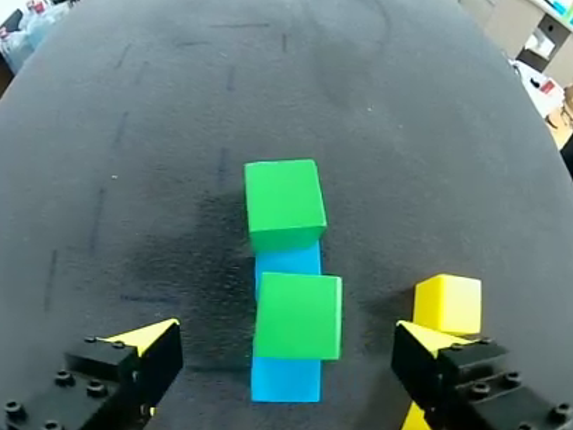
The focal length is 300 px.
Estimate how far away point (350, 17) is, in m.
0.29
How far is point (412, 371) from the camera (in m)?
0.08
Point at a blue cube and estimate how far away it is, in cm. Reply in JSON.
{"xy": [280, 380], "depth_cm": 11.5}
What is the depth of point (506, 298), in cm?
16.7
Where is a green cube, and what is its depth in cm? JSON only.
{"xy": [298, 308], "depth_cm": 10.1}
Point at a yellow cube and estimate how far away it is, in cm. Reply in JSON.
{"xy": [448, 301], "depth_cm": 13.4}
